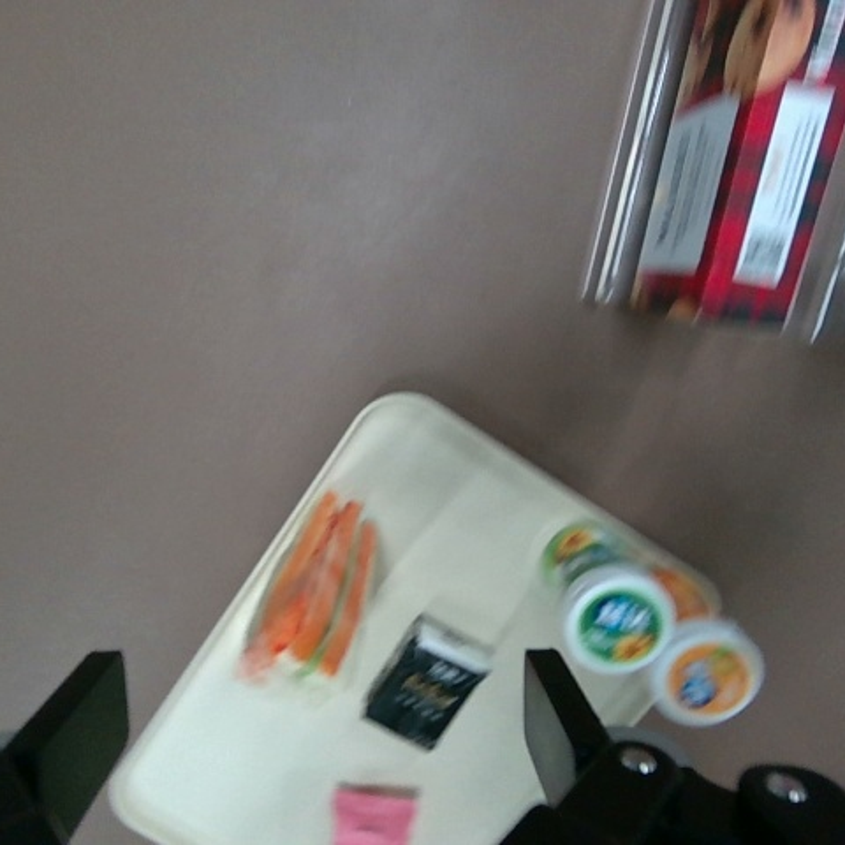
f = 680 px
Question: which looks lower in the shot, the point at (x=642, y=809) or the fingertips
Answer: The point at (x=642, y=809) is lower in the shot.

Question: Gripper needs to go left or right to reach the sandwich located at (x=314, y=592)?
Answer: Pretty sure it's left.

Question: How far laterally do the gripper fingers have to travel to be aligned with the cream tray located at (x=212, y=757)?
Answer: Close to 10.6 cm left.

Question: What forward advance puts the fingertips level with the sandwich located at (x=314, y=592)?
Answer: Around 20.3 cm to go.

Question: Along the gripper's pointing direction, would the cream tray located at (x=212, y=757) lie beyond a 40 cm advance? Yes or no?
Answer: no

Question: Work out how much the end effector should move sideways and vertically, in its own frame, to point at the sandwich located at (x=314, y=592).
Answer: It's 2.3 cm left and 6.4 cm down in the gripper's frame.

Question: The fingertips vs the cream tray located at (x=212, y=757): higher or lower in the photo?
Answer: In the photo, the fingertips appear higher than the cream tray located at (x=212, y=757).

